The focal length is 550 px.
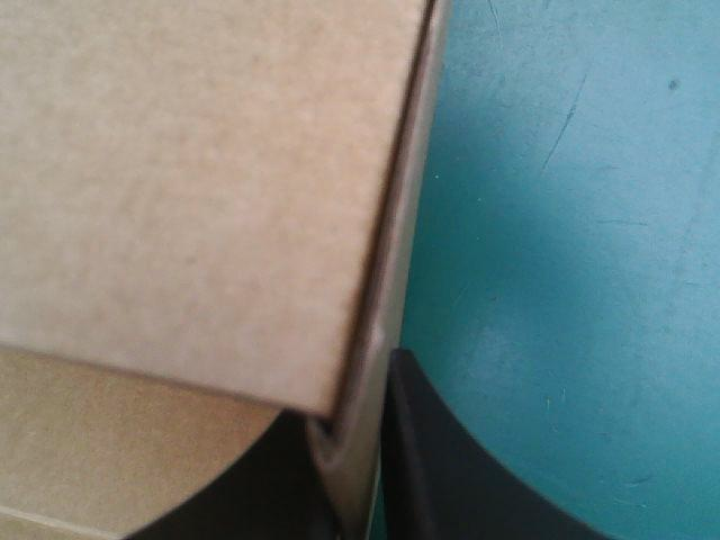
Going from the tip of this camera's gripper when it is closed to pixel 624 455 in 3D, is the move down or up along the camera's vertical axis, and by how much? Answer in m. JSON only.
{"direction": "down", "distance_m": 0.053}

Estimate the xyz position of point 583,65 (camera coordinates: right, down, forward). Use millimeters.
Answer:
(88, -70, 220)

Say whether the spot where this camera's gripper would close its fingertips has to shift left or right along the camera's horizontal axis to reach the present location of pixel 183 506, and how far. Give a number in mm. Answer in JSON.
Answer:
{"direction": "left", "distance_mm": 21}

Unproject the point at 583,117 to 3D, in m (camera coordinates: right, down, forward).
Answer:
(0.089, -0.050, 0.222)

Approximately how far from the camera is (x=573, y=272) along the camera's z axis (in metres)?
0.227

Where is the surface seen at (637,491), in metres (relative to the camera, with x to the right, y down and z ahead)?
(0.112, 0.100, 0.227)

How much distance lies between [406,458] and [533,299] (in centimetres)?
16.8

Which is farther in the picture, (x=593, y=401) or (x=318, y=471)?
(x=593, y=401)

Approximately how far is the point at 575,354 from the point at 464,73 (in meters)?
0.125

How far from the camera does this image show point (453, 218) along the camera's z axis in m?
0.240

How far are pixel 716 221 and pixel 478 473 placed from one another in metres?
0.185

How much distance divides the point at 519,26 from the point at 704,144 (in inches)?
3.30

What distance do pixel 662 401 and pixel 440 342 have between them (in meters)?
0.089

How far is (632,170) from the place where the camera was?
0.716 feet

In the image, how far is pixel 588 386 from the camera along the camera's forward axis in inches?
9.02

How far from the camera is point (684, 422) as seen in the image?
21.9cm

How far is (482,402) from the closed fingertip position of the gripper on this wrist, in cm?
13.6

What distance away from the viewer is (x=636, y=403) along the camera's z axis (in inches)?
8.82

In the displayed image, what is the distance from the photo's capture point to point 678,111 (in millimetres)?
212

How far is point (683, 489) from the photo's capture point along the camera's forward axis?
22.1cm

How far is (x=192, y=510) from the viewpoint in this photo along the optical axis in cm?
6.4

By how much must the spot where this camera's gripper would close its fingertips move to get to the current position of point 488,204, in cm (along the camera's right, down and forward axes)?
(5.4, -4.9, 11.3)

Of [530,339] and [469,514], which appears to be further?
[530,339]

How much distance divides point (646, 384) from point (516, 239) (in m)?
0.076

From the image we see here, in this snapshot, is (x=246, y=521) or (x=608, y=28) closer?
(x=246, y=521)
